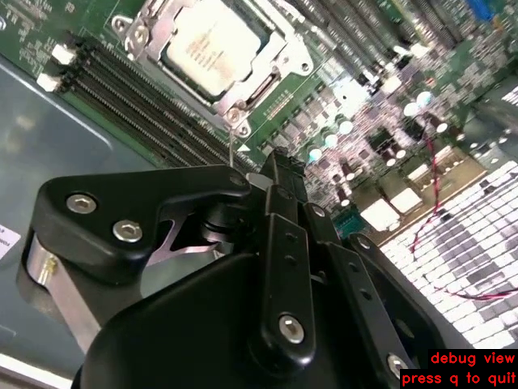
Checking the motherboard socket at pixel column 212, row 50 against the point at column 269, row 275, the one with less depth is the point at column 269, row 275.
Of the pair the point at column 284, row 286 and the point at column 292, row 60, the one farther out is the point at column 292, row 60.
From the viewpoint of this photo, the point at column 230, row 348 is 6.1cm away.
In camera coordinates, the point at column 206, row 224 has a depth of 10.8cm.
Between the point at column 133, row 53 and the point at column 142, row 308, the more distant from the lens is the point at column 133, row 53.
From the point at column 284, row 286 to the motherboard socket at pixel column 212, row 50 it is 15.2cm.
